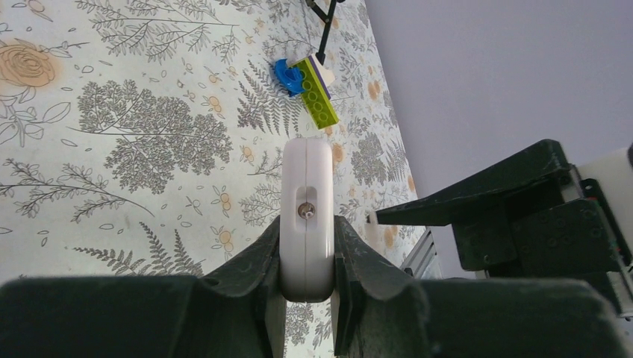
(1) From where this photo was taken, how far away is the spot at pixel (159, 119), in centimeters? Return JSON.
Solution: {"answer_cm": 26.1}
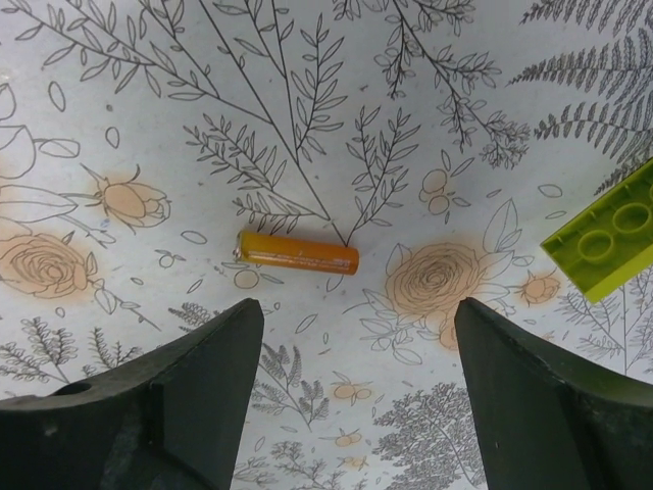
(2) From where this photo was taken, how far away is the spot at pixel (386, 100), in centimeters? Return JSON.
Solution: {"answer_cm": 13.3}
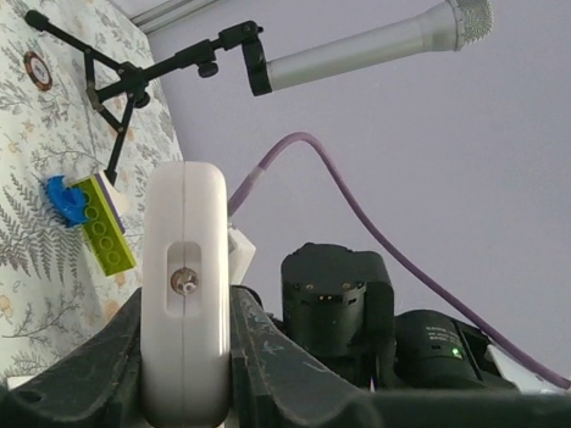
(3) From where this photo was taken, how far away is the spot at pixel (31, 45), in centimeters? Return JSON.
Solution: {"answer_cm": 49.5}
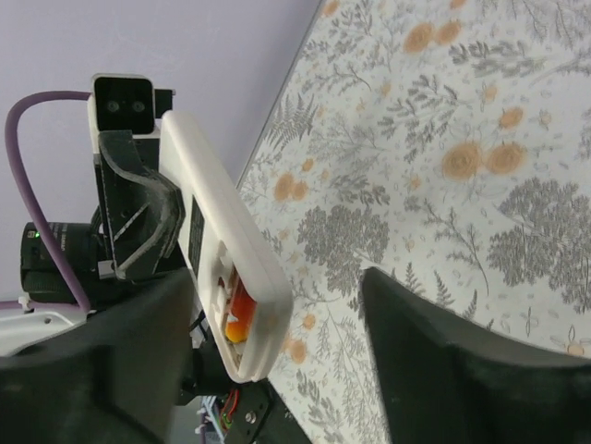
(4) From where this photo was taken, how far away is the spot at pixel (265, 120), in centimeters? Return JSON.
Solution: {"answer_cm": 79.8}
